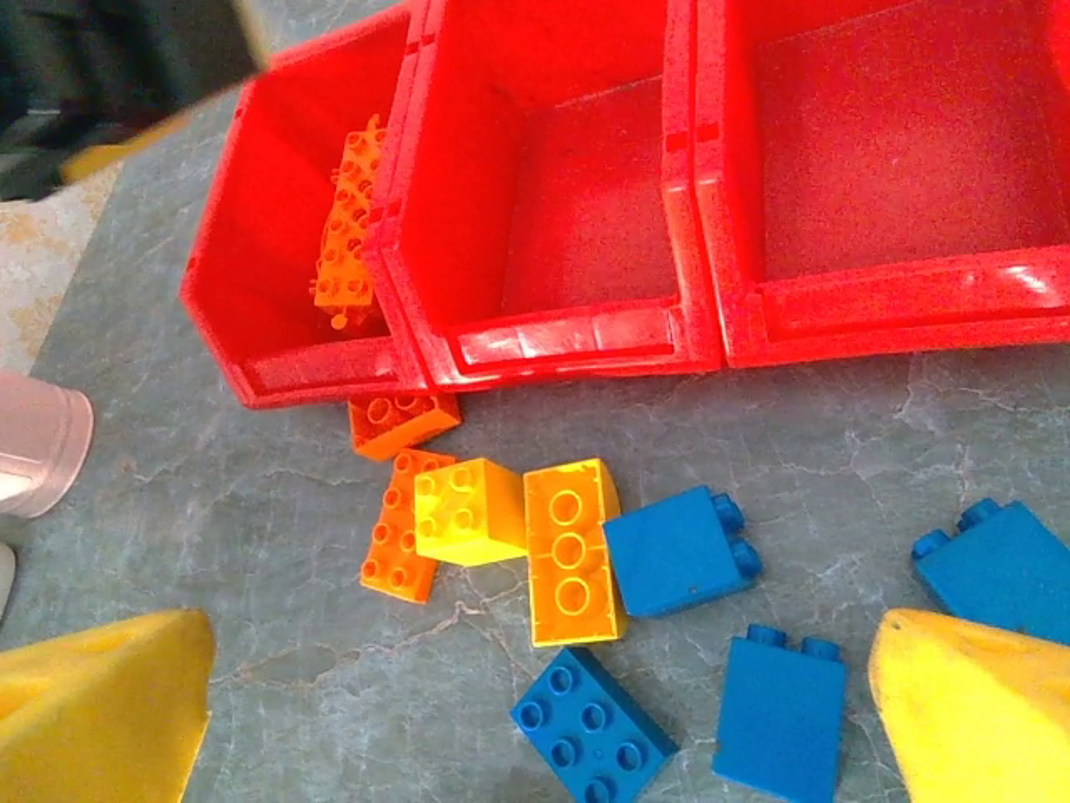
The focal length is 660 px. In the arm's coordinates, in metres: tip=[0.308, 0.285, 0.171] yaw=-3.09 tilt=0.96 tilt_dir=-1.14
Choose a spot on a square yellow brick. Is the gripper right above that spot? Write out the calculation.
Square yellow brick: pixel (470, 502)
Spot straight below the gripper: (733, 660)
Gap right in the picture ≈ -0.088 m
Gap up in the picture ≈ 0.056 m
Picture right, in the arm's axes = (cos(yaw), sin(yaw)) = (cos(-3.09), sin(-3.09)) = (-0.999, -0.052)
Picture up, in the arm's axes = (-sin(yaw), cos(yaw)) = (0.052, -0.999)
Move = gap right * picture right + gap up * picture up = -0.088 * (-0.999, -0.052) + 0.056 * (0.052, -0.999) = (0.091, -0.051) m
Target = tip + move = (0.308, 0.285) + (0.091, -0.051) = (0.399, 0.234) m
Length of the move = sqrt(0.091^2 + (-0.051)^2) = 0.104 m
Lined up (within 0.02 m)? 0.104 >= 0.02, so no
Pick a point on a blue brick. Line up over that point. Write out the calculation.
Blue brick: pixel (580, 720)
Spot straight below the gripper: (733, 660)
Gap right in the picture ≈ -0.053 m
Gap up in the picture ≈ -0.017 m
Picture right, in the arm's axes = (cos(yaw), sin(yaw)) = (cos(-3.09), sin(-3.09)) = (-0.999, -0.052)
Picture up, in the arm's axes = (-sin(yaw), cos(yaw)) = (0.052, -0.999)
Move = gap right * picture right + gap up * picture up = -0.053 * (-0.999, -0.052) + (-0.017) * (0.052, -0.999) = (0.052, 0.020) m
Target = tip + move = (0.308, 0.285) + (0.052, 0.020) = (0.360, 0.305) m
Length of the move = sqrt(0.052^2 + 0.020^2) = 0.056 m
Lined up already (within 0.02 m)? 0.056 >= 0.02, so no
